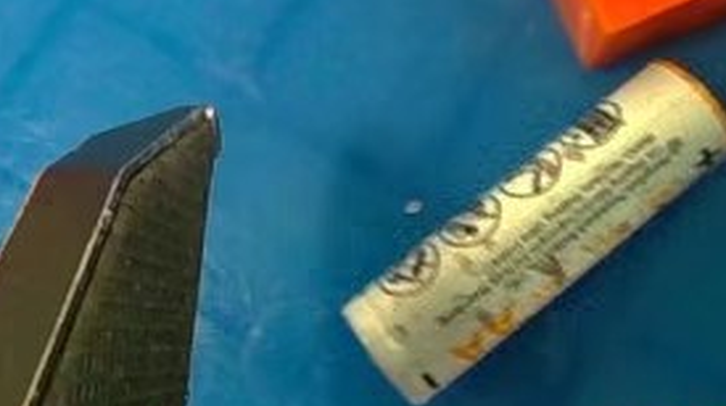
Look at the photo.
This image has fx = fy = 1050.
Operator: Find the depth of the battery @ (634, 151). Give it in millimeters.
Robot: 116
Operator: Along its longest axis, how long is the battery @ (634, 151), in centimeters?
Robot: 4.8
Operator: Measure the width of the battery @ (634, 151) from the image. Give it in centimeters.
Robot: 1.4
